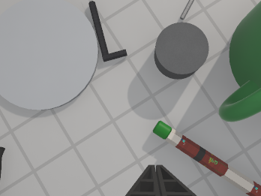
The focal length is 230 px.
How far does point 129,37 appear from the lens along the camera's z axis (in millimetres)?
186

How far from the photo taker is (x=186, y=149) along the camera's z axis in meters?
0.165

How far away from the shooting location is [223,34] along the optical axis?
18.1 centimetres

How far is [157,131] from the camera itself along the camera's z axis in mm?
168

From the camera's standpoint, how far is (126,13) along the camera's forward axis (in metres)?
0.188

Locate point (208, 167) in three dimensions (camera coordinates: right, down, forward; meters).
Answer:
(0.056, 0.050, 0.166)

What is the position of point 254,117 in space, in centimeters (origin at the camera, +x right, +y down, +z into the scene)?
(9.5, 1.5, 17.4)

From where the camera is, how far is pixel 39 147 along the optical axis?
18.2 cm

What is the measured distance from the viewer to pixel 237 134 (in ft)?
0.570

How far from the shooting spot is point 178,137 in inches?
6.55

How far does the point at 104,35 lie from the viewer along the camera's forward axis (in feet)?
0.614

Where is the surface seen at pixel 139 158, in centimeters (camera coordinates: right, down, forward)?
(0.7, 4.6, 17.7)
